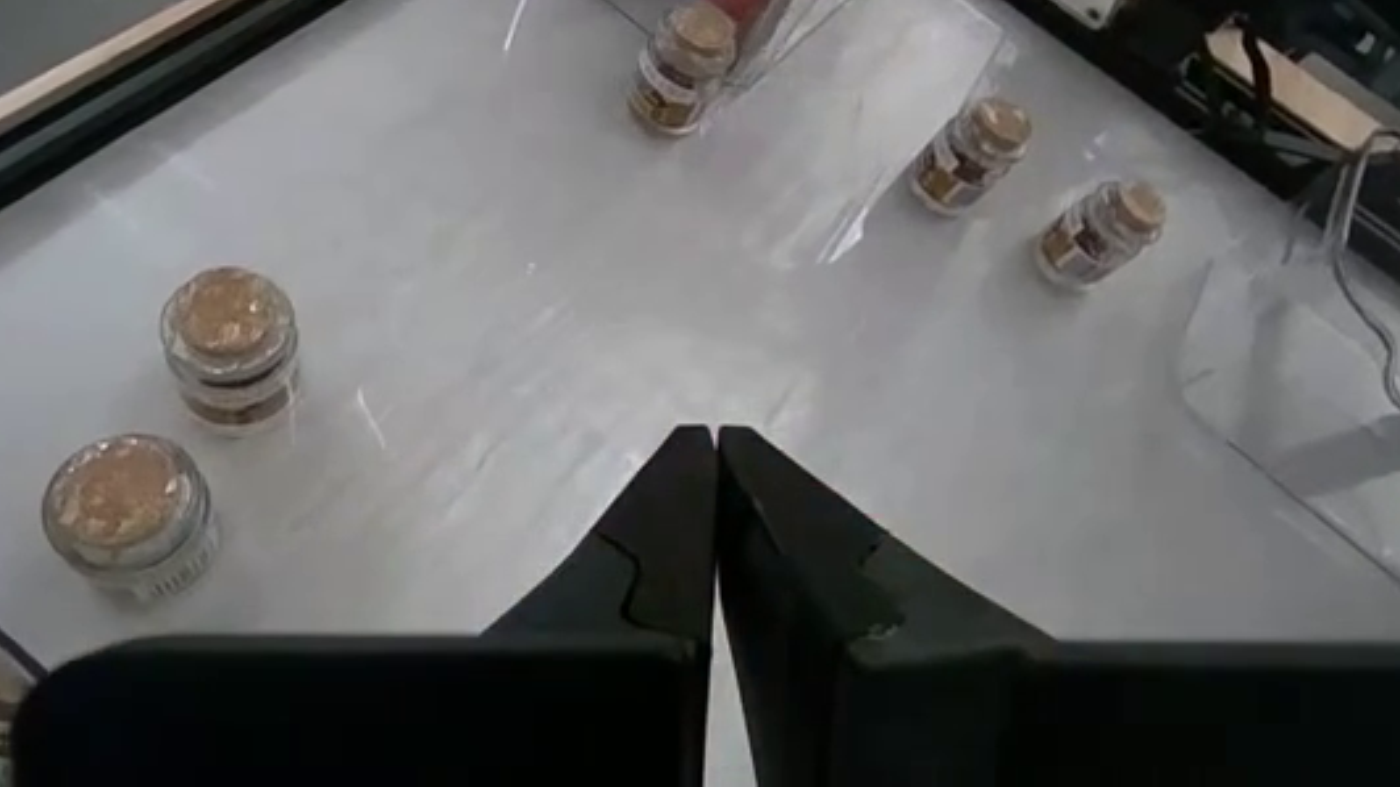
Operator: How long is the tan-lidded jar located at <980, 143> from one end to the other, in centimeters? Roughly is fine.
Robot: Roughly 7 cm
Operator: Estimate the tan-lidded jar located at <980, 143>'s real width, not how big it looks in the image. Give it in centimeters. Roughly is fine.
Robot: Roughly 4 cm
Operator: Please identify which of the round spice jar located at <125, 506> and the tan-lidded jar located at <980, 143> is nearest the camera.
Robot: The round spice jar
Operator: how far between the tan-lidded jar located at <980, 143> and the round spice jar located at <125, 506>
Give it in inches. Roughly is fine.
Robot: Roughly 16 in
